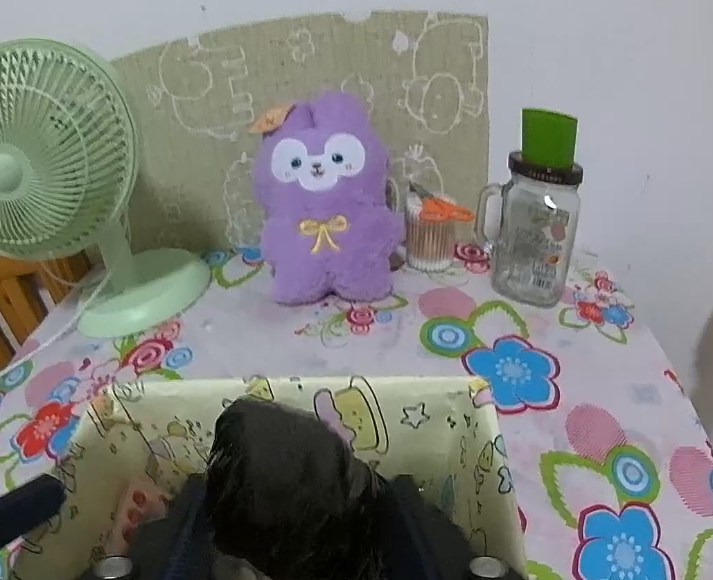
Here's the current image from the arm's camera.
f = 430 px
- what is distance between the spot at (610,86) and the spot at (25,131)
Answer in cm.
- About 59.0 centimeters.
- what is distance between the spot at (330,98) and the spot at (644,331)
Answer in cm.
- About 40.5 centimeters.
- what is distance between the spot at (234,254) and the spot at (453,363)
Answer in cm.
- About 32.0 centimeters.
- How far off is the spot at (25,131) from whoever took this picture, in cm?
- About 24.4 centimeters.
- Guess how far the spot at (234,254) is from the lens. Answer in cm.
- About 53.1 centimeters.
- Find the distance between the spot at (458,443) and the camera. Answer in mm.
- About 196 millimeters.
